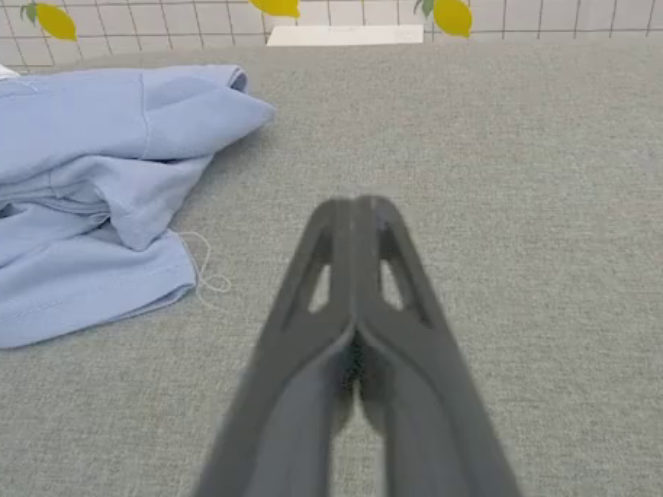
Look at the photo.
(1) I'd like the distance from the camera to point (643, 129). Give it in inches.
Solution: That's 14.5 inches.
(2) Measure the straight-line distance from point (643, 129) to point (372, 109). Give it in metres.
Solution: I'd say 0.147 metres.
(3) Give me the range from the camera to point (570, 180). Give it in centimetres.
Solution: It's roughly 33.9 centimetres from the lens.
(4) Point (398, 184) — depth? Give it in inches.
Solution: That's 13.7 inches.
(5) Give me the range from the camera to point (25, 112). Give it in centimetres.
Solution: Point (25, 112) sits about 30.9 centimetres away.
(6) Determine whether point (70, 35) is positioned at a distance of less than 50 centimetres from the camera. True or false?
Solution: False.
